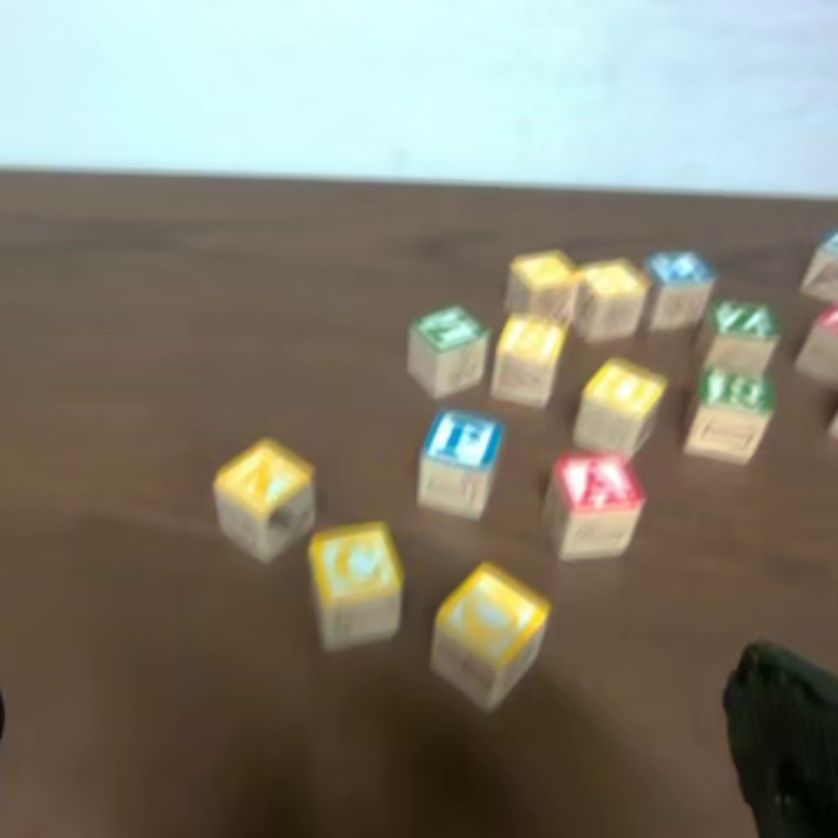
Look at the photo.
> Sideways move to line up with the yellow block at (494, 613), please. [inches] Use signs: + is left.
-1.9
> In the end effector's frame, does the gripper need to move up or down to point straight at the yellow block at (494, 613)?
down
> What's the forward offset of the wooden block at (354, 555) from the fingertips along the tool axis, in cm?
16.0
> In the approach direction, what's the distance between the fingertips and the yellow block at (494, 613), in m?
0.137
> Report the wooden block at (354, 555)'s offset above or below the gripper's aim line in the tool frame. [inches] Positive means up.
-3.8
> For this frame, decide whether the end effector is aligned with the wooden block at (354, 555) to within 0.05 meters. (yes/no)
No
